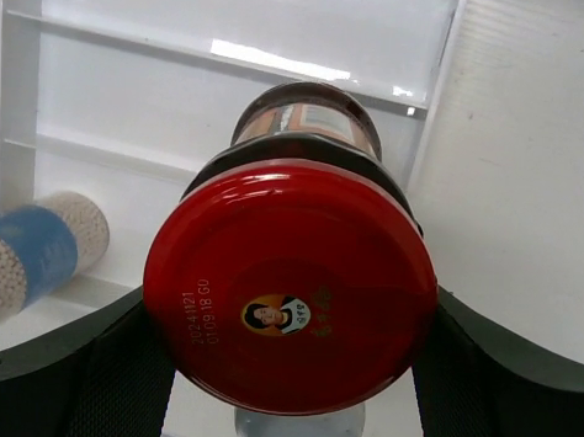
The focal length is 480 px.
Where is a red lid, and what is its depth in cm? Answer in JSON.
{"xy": [290, 283], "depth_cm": 10.4}
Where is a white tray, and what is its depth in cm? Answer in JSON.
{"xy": [142, 30], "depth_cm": 31.4}
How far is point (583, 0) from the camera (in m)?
0.287
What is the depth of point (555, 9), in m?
0.290
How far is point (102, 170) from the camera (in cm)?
34.6
